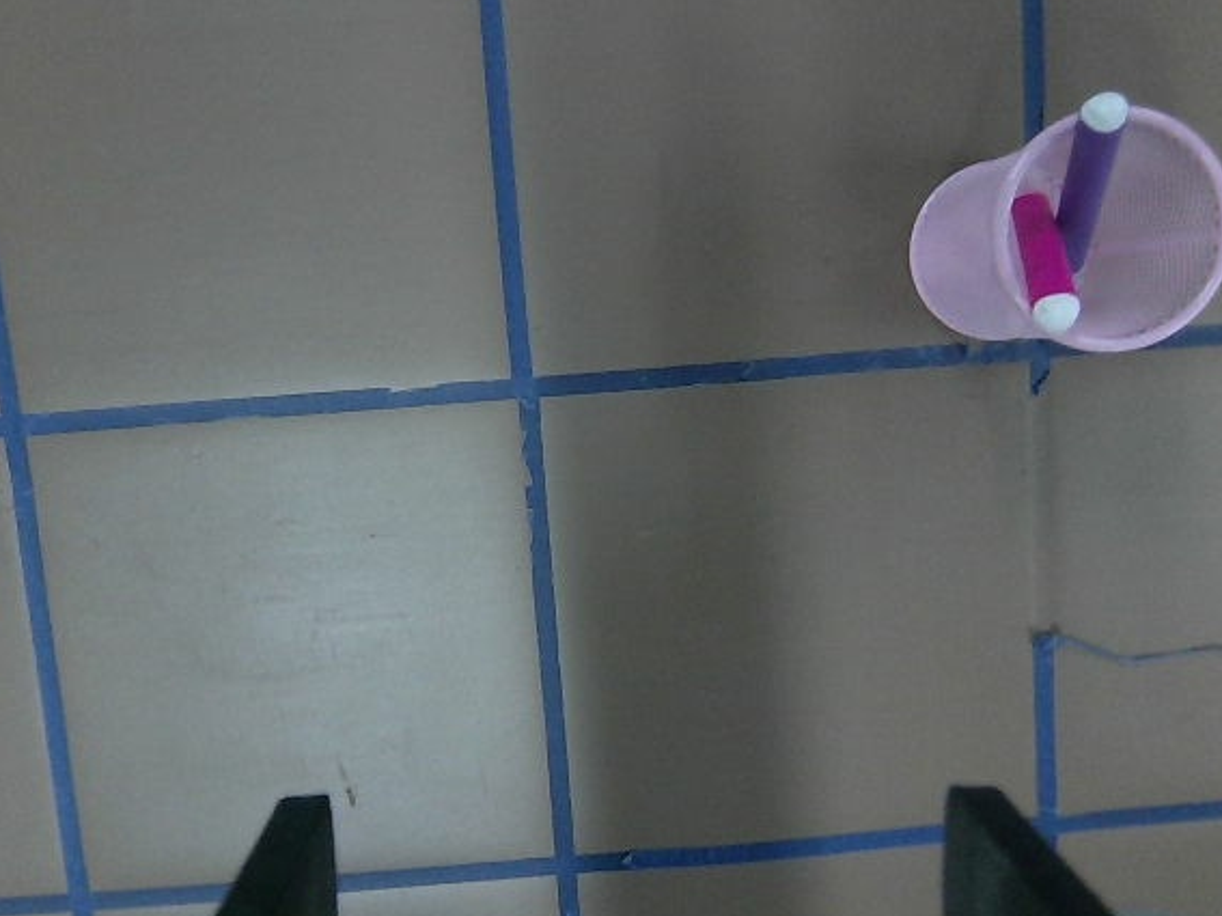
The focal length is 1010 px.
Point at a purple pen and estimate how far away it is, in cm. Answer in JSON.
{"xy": [1102, 115], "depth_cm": 33.7}
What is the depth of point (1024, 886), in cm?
11.4
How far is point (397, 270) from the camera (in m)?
0.459
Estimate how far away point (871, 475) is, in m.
0.477
